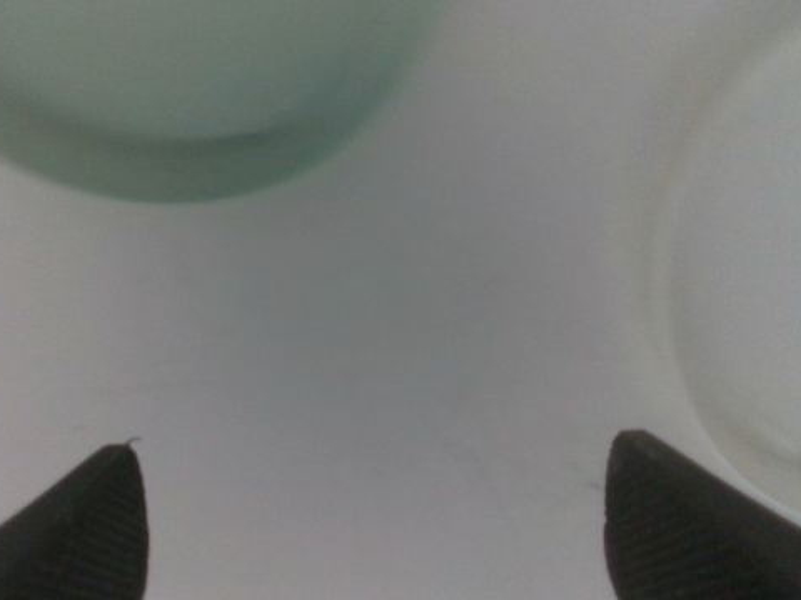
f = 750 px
On which side, left or right, of the fingers is the green bowl seen at (152,84)?
Answer: left
How far should I advance the hand so its fingertips are level with the green bowl seen at (152,84) (millimeters)? Leave out the unit.
Answer: 154
